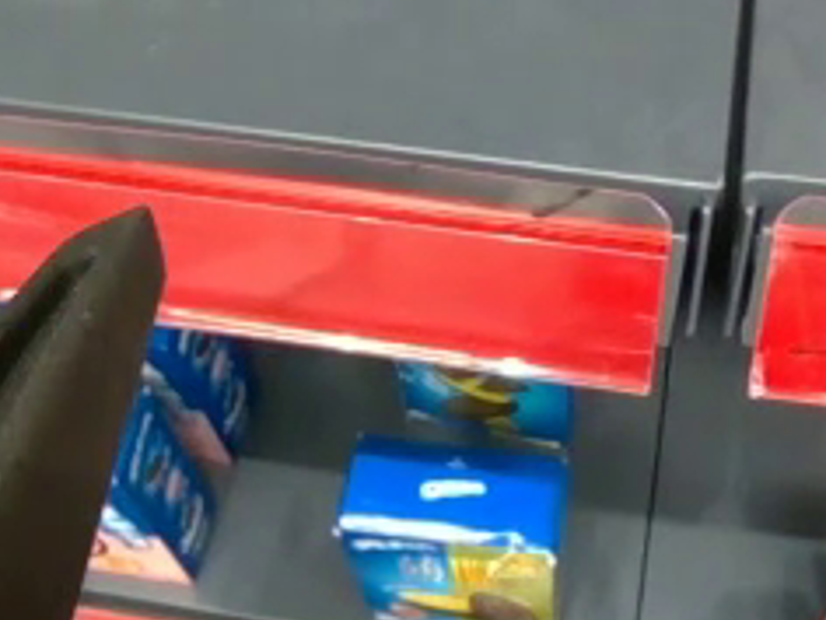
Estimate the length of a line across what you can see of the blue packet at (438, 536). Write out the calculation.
Real size ≈ 10.1 cm
Opposite edges: (336, 527), (559, 548)
Size in the image = √((559 - 336)² + (548 - 527)²) = 224 px
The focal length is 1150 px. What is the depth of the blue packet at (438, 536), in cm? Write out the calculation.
Distance from the camera = focal length × real size / size in the image = 1150 × 10.1 / 224 = 51.9 cm
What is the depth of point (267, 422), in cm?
68.6
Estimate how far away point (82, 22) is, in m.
0.275
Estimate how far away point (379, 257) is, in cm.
25.5
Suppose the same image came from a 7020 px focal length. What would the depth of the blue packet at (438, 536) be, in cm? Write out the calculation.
Distance from the camera = focal length × real size / size in the image = 7020 × 10.1 / 224 = 316.5 cm
